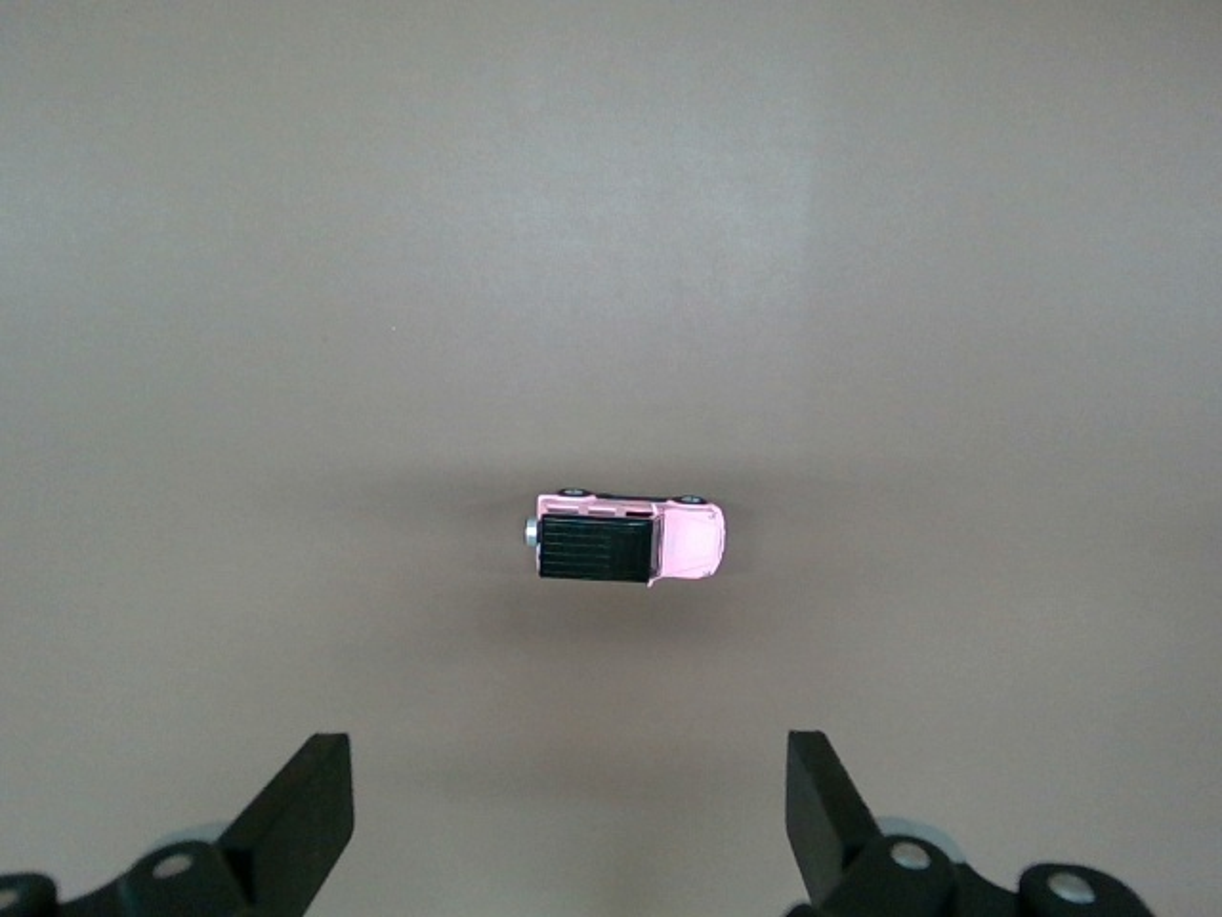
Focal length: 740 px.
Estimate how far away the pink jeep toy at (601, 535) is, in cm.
48.1
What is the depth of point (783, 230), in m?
0.477
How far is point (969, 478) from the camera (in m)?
0.507
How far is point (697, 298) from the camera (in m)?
0.486
